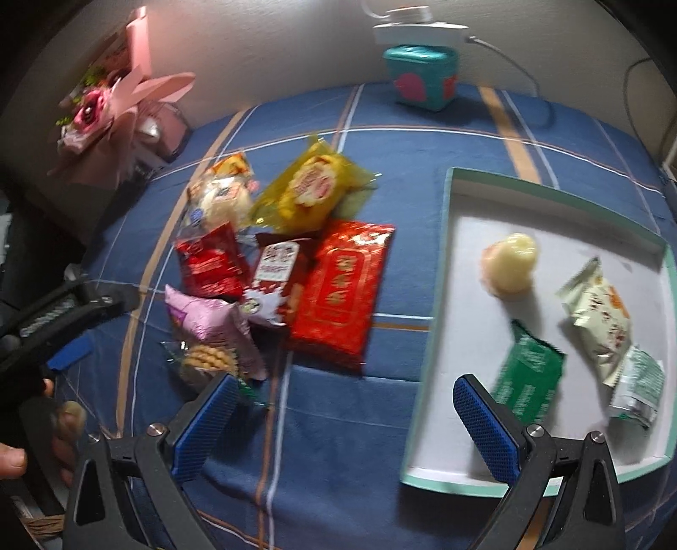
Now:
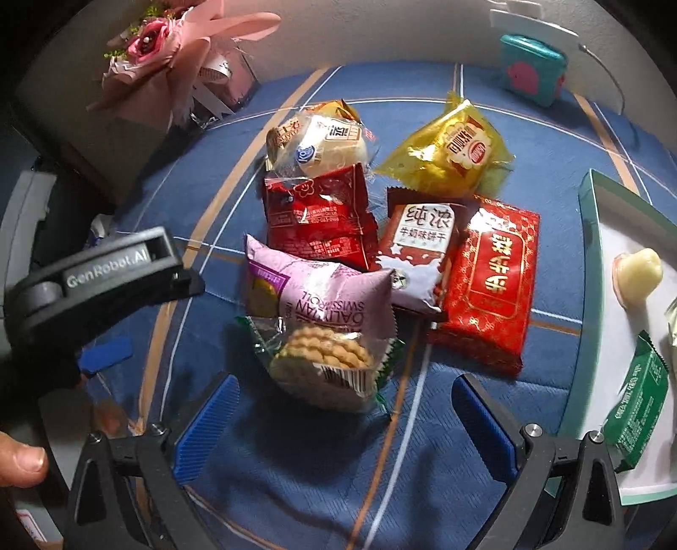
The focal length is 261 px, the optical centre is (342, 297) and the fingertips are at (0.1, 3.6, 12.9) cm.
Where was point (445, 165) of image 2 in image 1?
[293, 207]
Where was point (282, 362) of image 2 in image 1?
[183, 370]
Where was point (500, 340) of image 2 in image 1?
[338, 343]
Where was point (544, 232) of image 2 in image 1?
[399, 241]
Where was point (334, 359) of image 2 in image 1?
[207, 364]
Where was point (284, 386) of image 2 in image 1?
[192, 387]
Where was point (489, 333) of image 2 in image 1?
[327, 338]
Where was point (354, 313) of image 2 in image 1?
[218, 334]
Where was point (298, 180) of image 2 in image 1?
[192, 241]
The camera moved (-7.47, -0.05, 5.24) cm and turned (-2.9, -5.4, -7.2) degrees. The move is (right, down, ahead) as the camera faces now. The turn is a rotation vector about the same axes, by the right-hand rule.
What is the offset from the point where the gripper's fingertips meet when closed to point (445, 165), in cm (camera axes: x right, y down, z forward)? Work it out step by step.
In image 1: (293, 207)
Lens distortion: too large to triangulate
Estimated depth ≈ 13.8 cm
Right of the camera ≈ 6.4 cm
Down from the camera ≈ -8.2 cm
From the fingertips = (right, down, depth) - fingertips = (6.4, -8.2, 13.8) - (0.1, 3.6, 12.9) = (6.3, -11.8, 0.9) cm
Between the fingers? no
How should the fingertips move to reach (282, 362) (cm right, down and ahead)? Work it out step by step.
In image 1: (183, 370)
Lens distortion: too large to triangulate
Estimated depth ≈ 11.6 cm
Right of the camera ≈ -2.8 cm
Down from the camera ≈ 3.0 cm
From the fingertips = (right, down, depth) - fingertips = (-2.8, 3.0, 11.6) - (0.1, 3.6, 12.9) = (-2.9, -0.6, -1.3) cm
Between the fingers? maybe
